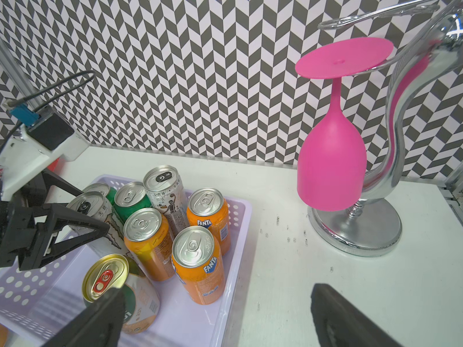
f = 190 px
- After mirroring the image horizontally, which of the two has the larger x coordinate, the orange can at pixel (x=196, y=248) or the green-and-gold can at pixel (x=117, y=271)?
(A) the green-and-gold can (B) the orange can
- A
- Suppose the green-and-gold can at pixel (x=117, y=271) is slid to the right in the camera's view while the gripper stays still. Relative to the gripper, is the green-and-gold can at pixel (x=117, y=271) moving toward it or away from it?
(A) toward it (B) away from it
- A
